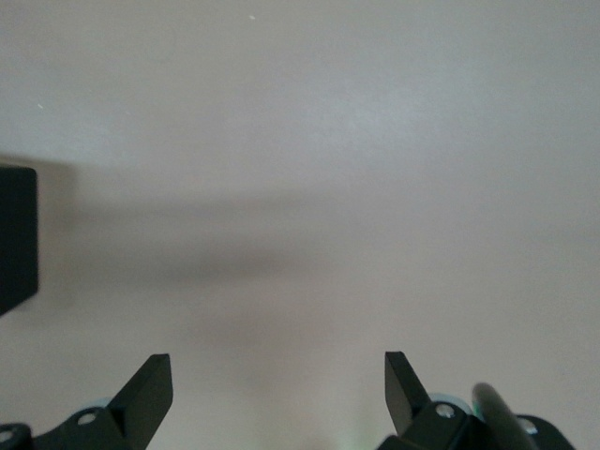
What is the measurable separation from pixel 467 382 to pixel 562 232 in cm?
30.5

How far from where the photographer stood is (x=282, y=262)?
61.3 centimetres

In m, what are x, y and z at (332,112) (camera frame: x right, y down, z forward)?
(0.047, -0.178, 0.564)

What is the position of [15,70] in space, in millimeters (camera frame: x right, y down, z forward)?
(-454, -247, 570)

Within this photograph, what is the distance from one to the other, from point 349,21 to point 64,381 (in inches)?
31.54

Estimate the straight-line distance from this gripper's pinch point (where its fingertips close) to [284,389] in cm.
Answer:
55.0

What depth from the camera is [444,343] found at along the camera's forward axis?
629 mm

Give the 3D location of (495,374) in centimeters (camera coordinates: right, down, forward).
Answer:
(34.2, 26.2, 63.7)

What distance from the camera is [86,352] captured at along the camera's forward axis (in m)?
0.66

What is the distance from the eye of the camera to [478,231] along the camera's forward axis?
23.22 inches

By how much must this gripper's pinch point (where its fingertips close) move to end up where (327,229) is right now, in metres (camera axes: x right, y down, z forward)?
(0.052, -0.055, 0.435)

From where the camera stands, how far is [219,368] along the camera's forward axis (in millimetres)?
656

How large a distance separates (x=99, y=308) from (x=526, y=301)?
2.436 feet

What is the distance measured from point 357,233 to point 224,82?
1.046 ft

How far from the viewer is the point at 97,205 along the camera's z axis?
1.994ft

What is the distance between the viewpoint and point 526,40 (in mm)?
533

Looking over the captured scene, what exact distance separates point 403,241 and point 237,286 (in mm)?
290

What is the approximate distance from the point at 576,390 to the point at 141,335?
2.562 feet

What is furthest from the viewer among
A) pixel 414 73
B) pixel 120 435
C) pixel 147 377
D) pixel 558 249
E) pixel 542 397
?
pixel 542 397

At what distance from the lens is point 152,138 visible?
0.58 m

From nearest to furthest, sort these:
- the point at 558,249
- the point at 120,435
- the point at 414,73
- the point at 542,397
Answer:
the point at 120,435
the point at 414,73
the point at 558,249
the point at 542,397

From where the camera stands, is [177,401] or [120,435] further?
[177,401]

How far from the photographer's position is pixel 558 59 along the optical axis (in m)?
0.54

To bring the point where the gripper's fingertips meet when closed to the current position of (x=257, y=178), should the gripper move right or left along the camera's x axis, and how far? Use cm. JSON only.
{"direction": "left", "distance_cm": 6.2}

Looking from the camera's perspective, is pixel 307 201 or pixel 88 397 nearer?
pixel 307 201

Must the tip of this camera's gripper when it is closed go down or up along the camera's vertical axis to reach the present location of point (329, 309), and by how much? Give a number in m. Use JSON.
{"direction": "down", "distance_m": 0.084}
